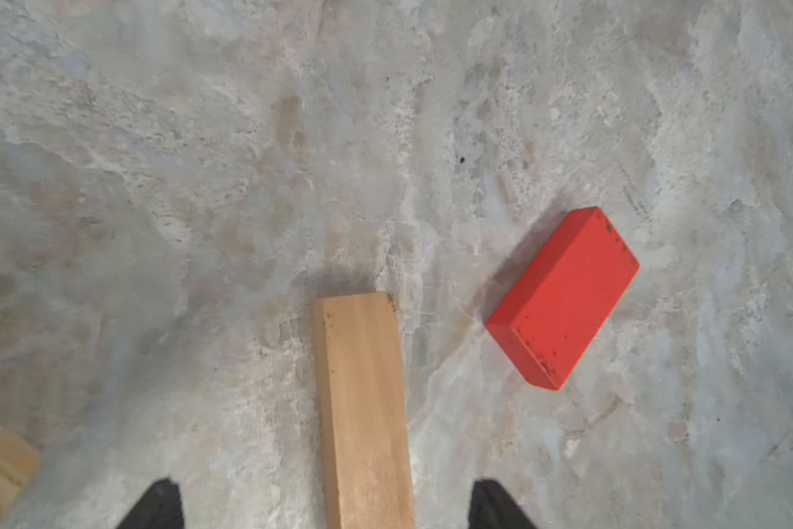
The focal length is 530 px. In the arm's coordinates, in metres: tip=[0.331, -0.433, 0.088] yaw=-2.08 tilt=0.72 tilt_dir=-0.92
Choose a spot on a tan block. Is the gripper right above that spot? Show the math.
Tan block: at (365, 431)
Spot straight below the gripper: (251, 420)
Error right in the image ≈ 0.032 m
Error up in the image ≈ -0.003 m
Image right, in the arm's axes = (cos(yaw), sin(yaw)) = (cos(-2.08), sin(-2.08)) = (-0.487, -0.873)
Image up, in the arm's axes = (-sin(yaw), cos(yaw)) = (0.873, -0.487)
Move = error right × image right + error up × image up = 0.032 × (-0.487, -0.873) + (-0.003) × (0.873, -0.487) = (-0.018, -0.026) m
New position = tip + move = (0.331, -0.433) + (-0.018, -0.026) = (0.313, -0.459) m
Length of the move = √((-0.018)² + (-0.026)²) = 0.032 m
Lined up (within 0.02 m)? 0.032 ≥ 0.02, so no
